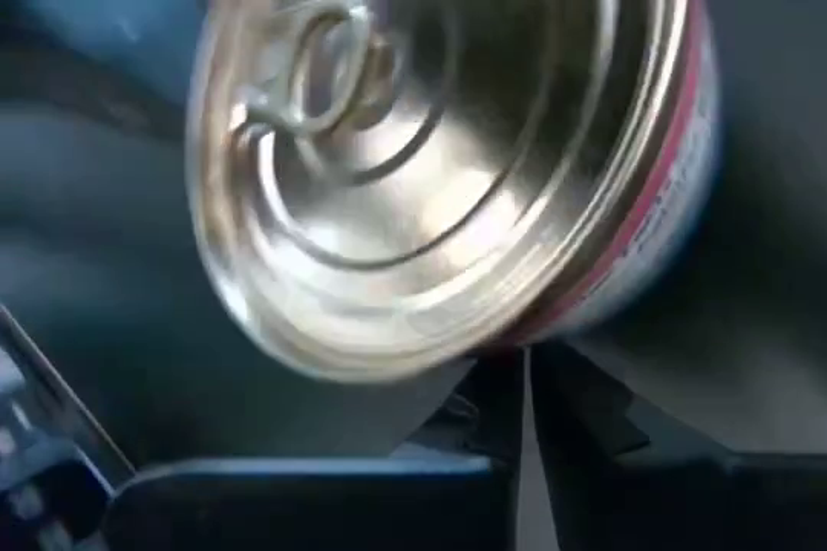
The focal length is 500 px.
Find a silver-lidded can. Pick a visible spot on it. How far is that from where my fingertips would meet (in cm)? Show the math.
Where the fingertips would meet: at (537, 360), depth ~ 10.9 cm
Silver-lidded can: at (451, 153), depth ~ 8.9 cm
Ahead = object depth - fingertip depth = 8.9 - 10.9 = -2.0 cm
Right of the fingertips ~ -1.7 cm
Down from the fingertips ~ -4.0 cm
Total distance = sqrt(ahead**2 + right**2 + down**2) = sqrt((-2.0)**2 + (-1.7)**2 + (-4.0)**2) = 4.8 cm
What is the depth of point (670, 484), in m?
0.047
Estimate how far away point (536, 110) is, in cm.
8.2
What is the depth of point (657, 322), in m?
0.105
